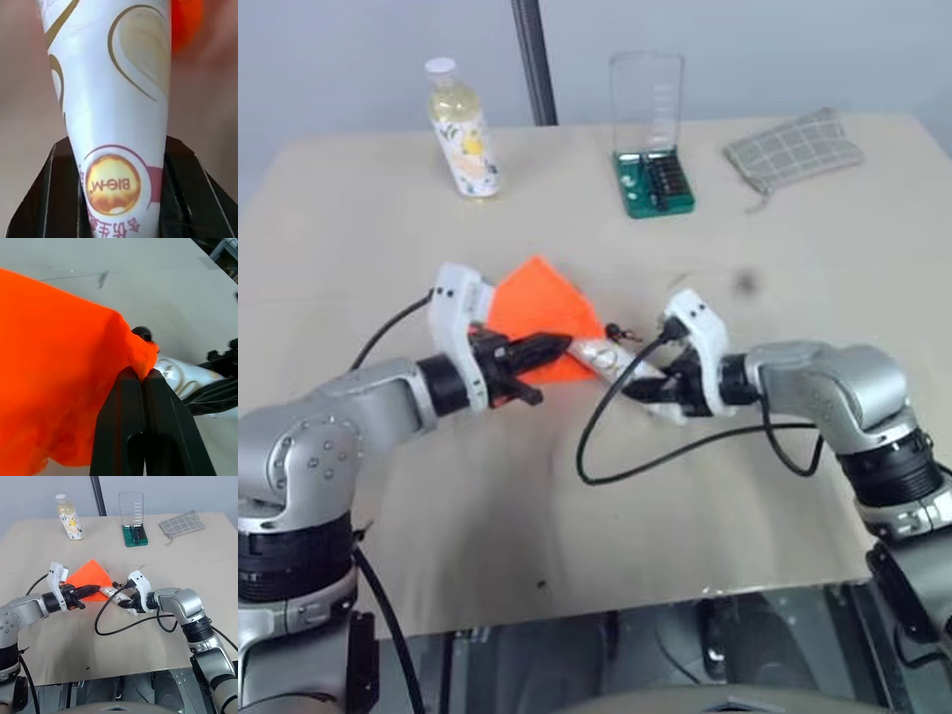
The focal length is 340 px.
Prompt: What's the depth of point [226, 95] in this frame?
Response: approximately 115 mm

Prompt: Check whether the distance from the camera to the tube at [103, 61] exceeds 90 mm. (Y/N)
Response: N

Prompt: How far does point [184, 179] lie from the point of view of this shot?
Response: approximately 72 mm

